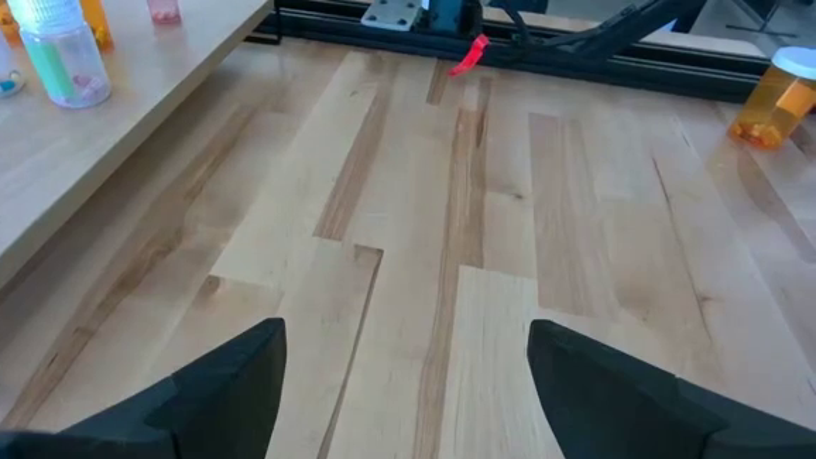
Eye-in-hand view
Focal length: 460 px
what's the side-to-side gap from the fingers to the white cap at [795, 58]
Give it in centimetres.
About 31.0 cm to the right, I think.
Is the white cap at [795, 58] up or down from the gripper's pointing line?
The gripper should go up.
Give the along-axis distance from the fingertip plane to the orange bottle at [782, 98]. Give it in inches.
Close to 10.8 in.
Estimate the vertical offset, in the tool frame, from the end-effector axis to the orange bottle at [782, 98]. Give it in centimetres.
You'd move 5.2 cm up.
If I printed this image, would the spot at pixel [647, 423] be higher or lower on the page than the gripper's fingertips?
In the image, the spot at pixel [647, 423] appears lower than the gripper's fingertips.
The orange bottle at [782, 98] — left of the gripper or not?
No
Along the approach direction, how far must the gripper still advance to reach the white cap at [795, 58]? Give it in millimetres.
Around 276 mm to go.
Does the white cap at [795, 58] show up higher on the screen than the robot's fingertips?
Yes.
